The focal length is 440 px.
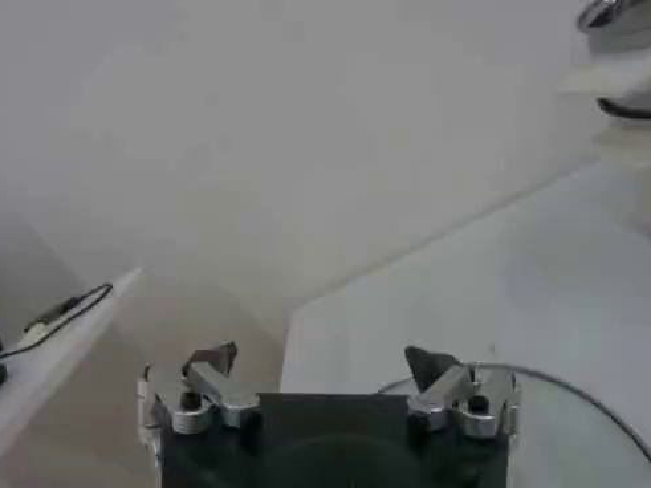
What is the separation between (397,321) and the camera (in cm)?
55.4

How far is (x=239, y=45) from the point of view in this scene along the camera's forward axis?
0.589m

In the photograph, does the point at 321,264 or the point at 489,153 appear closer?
the point at 489,153

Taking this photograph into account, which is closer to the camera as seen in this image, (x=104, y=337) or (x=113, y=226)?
(x=113, y=226)

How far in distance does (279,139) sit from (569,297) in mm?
418

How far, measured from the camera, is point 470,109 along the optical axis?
617 millimetres

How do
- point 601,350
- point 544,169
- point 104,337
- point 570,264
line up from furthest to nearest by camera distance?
point 104,337
point 544,169
point 570,264
point 601,350

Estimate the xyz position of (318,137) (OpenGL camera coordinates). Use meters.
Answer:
(-0.010, 0.155, -0.636)

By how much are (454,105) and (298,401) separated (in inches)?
22.36

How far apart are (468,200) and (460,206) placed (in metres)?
0.014

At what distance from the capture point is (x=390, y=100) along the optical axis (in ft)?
2.015

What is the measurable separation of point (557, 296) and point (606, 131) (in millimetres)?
161

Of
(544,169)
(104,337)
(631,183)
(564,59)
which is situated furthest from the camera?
(104,337)

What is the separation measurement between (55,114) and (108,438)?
65.3 centimetres

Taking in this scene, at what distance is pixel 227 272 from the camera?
2.382 ft

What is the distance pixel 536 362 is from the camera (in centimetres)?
39.4

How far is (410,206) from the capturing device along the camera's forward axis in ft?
2.210

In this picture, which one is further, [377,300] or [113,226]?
[113,226]

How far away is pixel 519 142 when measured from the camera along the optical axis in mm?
633

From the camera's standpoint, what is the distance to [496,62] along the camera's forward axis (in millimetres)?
593

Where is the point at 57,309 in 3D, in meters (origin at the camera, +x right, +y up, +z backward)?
(-0.385, -0.094, -0.604)

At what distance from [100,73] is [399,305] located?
53.1 cm

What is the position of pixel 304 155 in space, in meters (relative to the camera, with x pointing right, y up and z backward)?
(-0.032, 0.130, -0.647)
